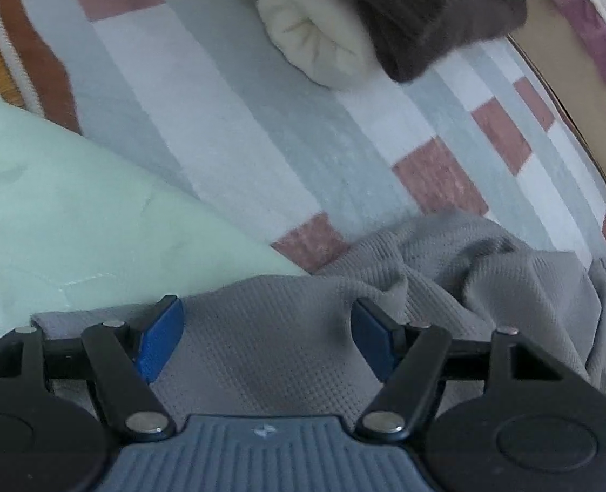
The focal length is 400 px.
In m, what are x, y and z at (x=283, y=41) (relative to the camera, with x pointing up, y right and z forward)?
(0.132, -0.011, 0.239)

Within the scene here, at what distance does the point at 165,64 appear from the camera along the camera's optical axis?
203mm

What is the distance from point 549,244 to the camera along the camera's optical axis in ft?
1.04

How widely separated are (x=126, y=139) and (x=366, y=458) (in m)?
0.18

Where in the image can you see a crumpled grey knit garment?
(446, 277)

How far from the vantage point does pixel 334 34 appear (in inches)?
8.34

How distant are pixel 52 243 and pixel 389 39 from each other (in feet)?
0.62

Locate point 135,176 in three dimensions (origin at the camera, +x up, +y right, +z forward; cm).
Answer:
(2.8, -6.8, 15.4)

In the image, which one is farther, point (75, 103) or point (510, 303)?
point (510, 303)

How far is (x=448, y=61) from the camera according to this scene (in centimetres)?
33.9

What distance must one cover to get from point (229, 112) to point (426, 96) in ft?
0.56

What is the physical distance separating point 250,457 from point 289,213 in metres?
0.16

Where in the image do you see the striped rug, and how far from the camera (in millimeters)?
(235,137), 209 millimeters

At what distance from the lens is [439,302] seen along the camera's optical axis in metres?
0.19

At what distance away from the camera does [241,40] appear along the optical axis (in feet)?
0.76

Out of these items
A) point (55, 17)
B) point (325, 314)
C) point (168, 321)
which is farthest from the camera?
point (55, 17)

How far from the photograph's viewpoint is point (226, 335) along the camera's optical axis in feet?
0.47

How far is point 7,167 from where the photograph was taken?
0.13 meters

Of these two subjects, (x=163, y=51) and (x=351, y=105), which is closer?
(x=163, y=51)
